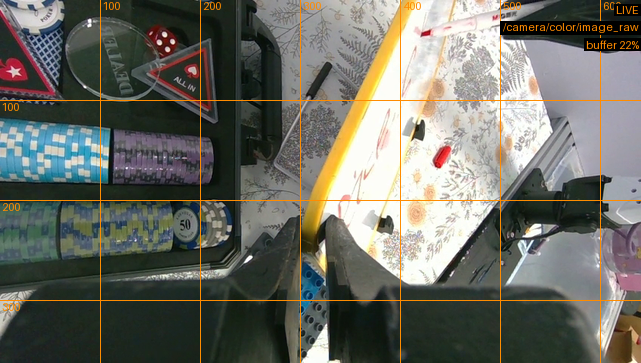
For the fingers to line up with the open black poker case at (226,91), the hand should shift 8.1 centimeters to the left.
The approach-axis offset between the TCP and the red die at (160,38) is 16.5 centimeters.
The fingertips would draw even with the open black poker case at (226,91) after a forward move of 16.3 centimeters.
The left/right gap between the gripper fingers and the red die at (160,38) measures 12.3 centimeters to the left.
